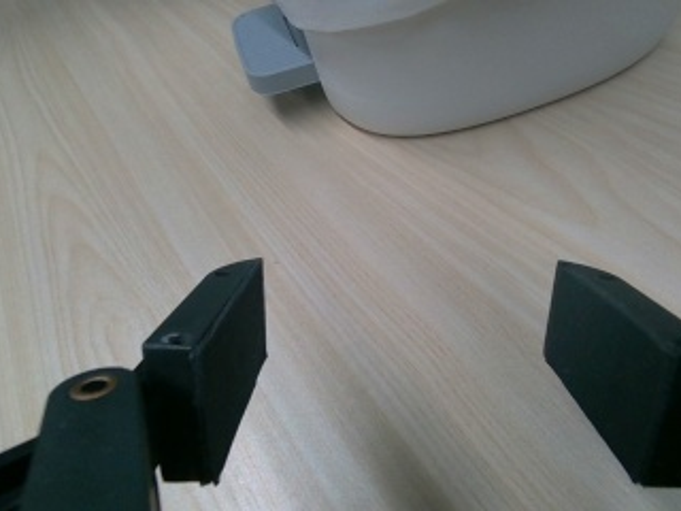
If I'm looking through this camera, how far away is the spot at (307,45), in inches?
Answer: 8.3
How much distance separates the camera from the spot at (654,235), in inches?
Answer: 6.2
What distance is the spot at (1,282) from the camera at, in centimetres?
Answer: 21.0
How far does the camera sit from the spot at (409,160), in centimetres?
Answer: 20.3
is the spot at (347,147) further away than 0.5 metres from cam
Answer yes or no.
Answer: No
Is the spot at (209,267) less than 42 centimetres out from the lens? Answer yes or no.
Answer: Yes
